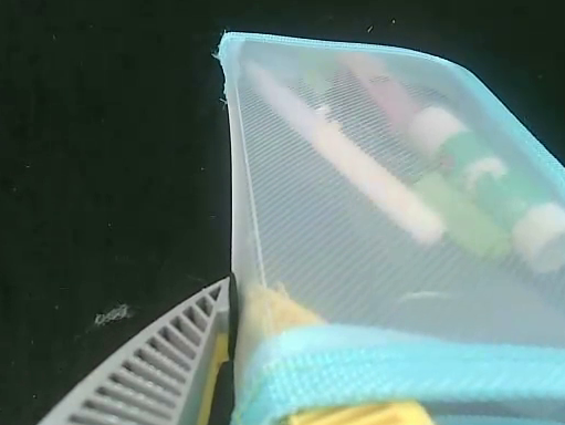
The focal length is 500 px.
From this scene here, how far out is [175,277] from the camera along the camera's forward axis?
0.809 feet

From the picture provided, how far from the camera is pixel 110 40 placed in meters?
0.26

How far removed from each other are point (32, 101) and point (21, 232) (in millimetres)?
67

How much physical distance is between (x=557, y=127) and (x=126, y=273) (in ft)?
0.78

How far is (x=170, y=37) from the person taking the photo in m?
0.27

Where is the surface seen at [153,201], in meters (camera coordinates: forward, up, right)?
(0.252, 0.005, -0.065)

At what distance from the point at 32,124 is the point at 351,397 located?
0.759ft

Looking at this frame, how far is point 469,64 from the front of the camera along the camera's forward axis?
27.4 cm

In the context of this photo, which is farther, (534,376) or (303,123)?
(303,123)

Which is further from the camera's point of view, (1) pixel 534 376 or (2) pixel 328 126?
(2) pixel 328 126

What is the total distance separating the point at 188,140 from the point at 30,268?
0.10 metres

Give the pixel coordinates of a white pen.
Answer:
(348,164)

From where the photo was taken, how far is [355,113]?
0.796ft

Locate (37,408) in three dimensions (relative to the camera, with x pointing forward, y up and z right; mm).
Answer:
(235, -92, -114)

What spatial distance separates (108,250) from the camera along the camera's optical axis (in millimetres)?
247

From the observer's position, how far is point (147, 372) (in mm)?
97

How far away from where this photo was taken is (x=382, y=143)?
0.24 metres
